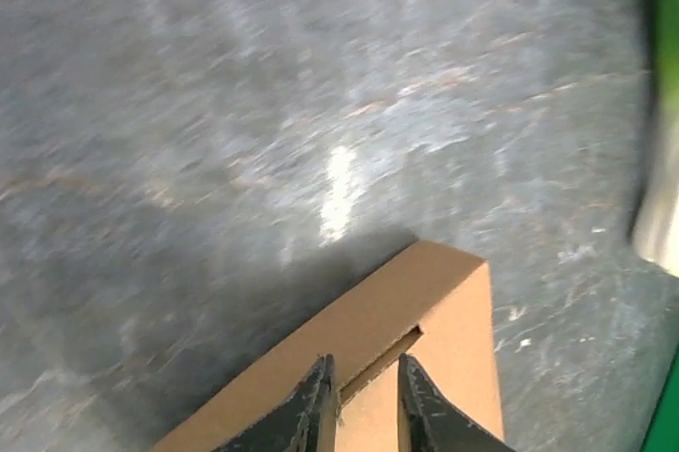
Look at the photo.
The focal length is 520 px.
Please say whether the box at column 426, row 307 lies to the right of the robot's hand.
yep

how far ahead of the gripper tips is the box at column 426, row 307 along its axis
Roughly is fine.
3 centimetres

